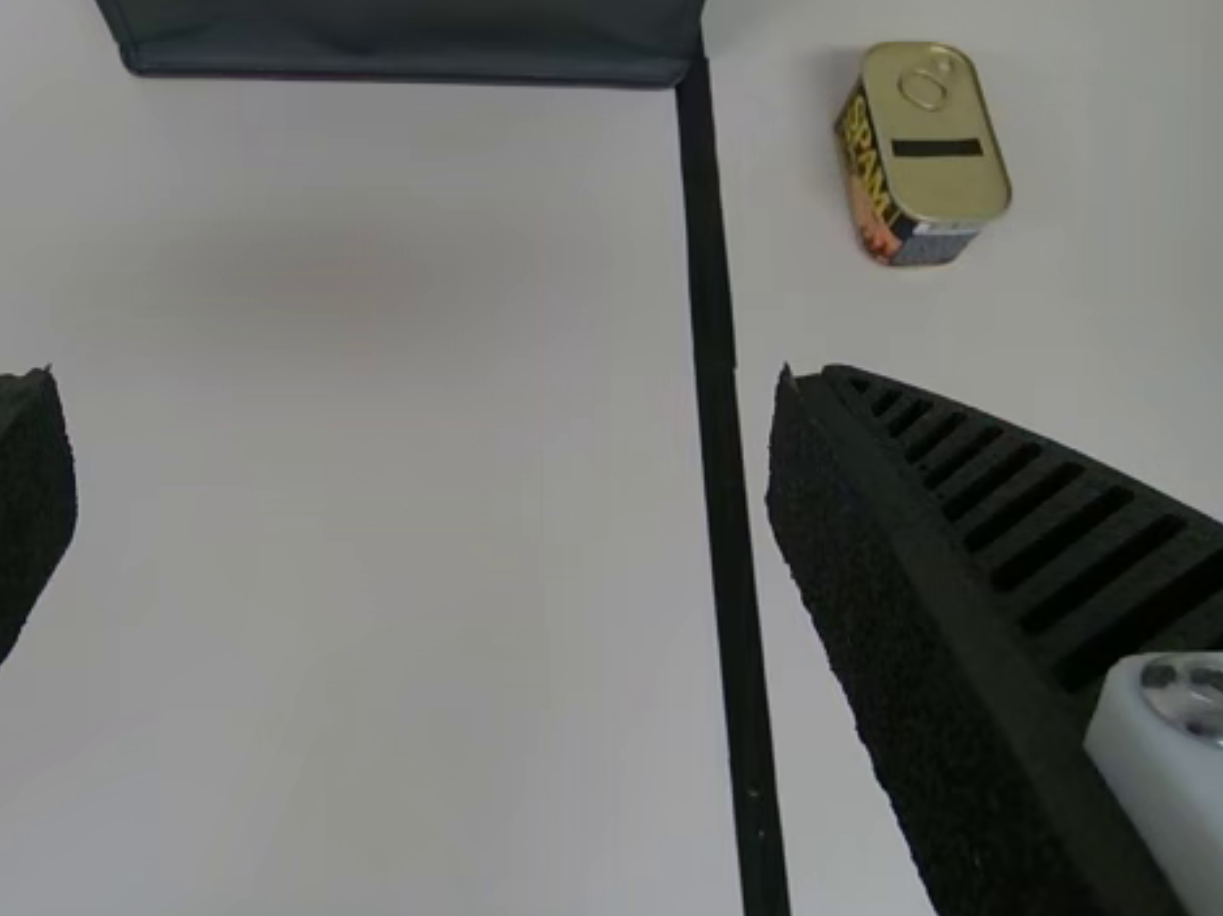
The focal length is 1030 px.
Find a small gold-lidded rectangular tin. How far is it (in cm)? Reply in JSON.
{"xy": [913, 131], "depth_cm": 46.8}
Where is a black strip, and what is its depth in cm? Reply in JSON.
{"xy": [762, 862], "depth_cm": 38.3}
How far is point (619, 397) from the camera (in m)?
0.460
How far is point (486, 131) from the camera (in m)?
0.517
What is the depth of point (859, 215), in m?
0.492
